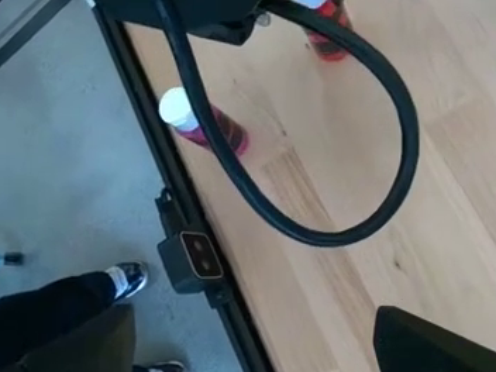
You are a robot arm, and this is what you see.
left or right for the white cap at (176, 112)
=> left
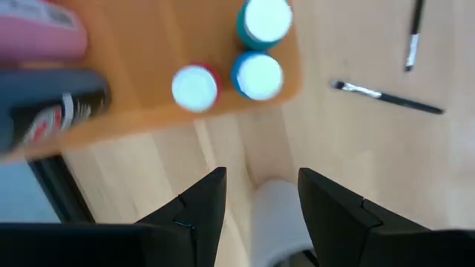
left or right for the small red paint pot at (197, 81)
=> left
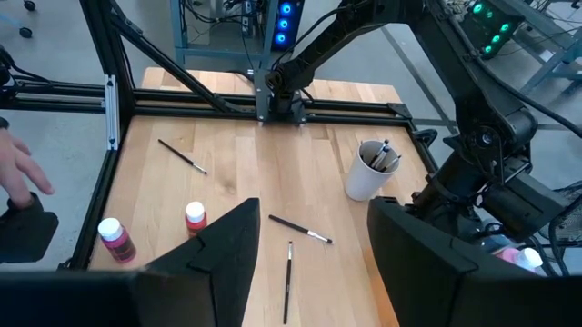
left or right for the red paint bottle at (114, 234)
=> left
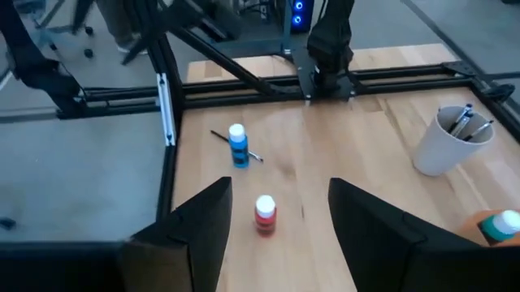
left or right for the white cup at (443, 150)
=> right
